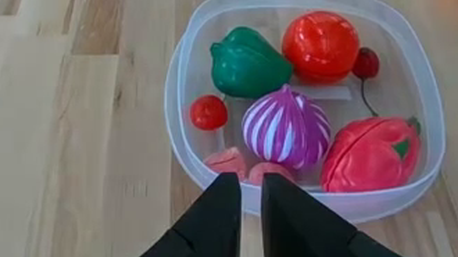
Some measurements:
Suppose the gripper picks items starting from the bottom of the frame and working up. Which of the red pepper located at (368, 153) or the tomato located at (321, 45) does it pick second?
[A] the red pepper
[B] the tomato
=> B
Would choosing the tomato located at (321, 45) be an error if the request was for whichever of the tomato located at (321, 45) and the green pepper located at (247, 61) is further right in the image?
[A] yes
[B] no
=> B
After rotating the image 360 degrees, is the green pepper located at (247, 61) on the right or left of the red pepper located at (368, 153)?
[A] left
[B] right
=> A
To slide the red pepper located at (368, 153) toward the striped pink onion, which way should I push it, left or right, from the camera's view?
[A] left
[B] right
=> A
